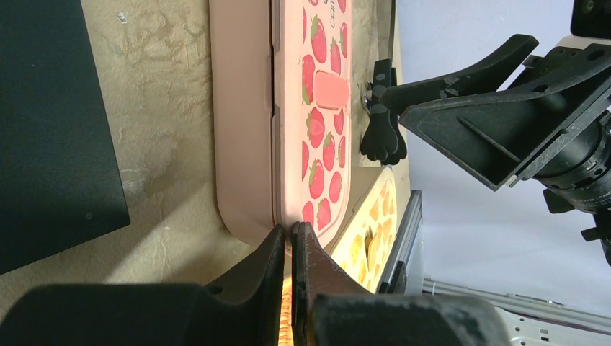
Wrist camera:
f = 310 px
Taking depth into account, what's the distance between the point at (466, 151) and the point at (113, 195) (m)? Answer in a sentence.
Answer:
The distance separating the point at (466, 151) and the point at (113, 195) is roughly 0.196 m.
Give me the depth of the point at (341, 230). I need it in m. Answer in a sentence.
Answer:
Measured from the camera, the point at (341, 230) is 0.231 m away.
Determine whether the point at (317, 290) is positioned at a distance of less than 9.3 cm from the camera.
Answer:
yes
